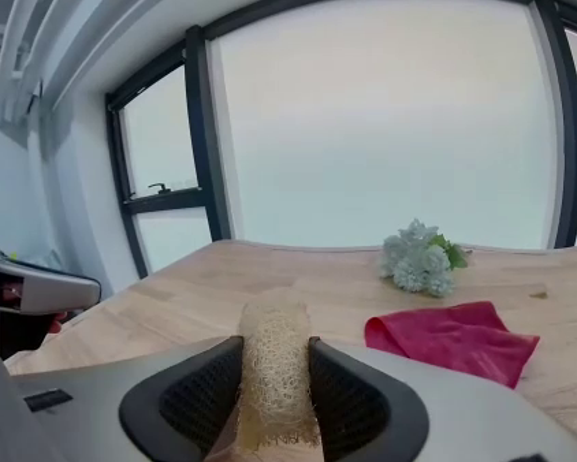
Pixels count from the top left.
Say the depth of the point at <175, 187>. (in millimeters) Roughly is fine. 1124 mm
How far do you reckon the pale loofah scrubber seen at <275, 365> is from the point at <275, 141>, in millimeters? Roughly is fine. 904 mm
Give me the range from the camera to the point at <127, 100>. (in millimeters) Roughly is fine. 1021 mm
